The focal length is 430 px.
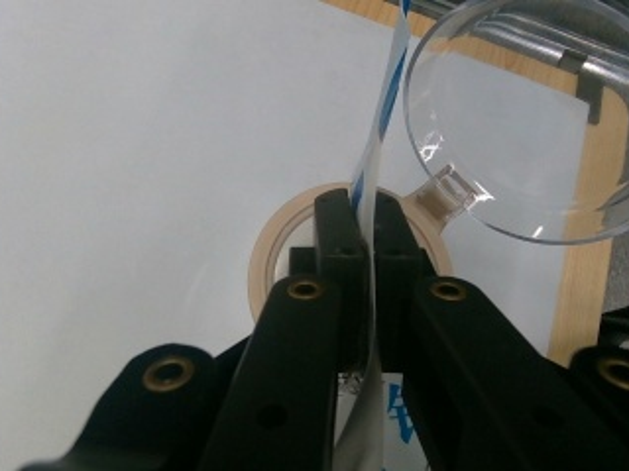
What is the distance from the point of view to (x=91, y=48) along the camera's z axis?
0.272 metres

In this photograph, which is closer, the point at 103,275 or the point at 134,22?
the point at 103,275

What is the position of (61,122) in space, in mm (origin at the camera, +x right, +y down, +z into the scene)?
(-153, -68, 258)

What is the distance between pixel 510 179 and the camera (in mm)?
151

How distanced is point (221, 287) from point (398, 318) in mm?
174

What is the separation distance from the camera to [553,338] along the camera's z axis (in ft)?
0.869

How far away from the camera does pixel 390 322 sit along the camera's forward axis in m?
0.087

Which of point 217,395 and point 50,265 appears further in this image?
point 50,265

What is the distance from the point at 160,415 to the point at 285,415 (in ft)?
0.053

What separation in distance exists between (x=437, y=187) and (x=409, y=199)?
0.041 feet

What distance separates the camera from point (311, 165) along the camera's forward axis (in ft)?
0.884

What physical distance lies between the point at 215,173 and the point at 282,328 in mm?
207

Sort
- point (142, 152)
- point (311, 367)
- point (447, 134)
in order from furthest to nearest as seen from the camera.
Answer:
1. point (142, 152)
2. point (447, 134)
3. point (311, 367)

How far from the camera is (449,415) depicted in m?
0.064

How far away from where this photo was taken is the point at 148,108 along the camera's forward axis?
266 mm

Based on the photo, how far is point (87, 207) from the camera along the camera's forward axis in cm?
24.8

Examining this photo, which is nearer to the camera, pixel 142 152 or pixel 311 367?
pixel 311 367

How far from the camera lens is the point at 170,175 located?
258mm

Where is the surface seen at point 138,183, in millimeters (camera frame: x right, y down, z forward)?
(-105, -31, 255)

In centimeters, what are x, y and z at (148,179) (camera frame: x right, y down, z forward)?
(-9.9, -3.4, 25.6)

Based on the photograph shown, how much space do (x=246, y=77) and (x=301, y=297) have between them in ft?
0.773

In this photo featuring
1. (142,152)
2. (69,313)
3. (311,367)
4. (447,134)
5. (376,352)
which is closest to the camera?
(311,367)

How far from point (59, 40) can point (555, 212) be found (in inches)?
11.77
